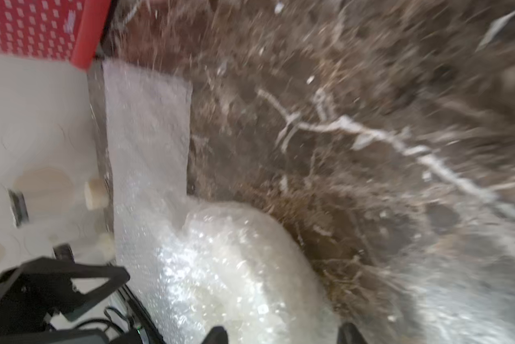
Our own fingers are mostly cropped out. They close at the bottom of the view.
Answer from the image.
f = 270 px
Where's the bubble wrap sheet @ (216,264) relative to the claw, left or right?
A: right
B: left
B
Project the fingertip-to-bubble wrap sheet @ (216,264) vector onto the approach axis: how long is it?
A: 2.4 in
B: 3.6 in
C: 5.5 in
D: 1.6 in
A
